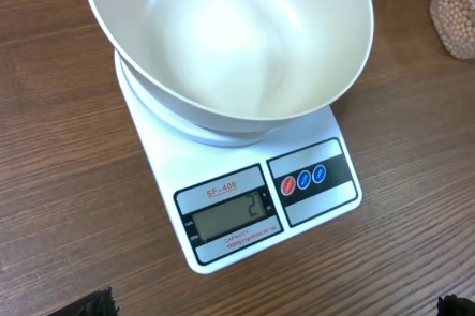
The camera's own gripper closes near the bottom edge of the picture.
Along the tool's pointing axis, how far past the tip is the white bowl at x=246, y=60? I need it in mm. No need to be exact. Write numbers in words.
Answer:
Two hundred six millimetres
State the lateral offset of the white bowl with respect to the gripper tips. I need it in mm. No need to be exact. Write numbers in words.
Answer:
Left: thirty millimetres
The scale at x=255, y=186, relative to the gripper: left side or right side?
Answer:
Left
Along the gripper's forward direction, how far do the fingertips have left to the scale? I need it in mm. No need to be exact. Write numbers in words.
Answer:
One hundred sixty-five millimetres
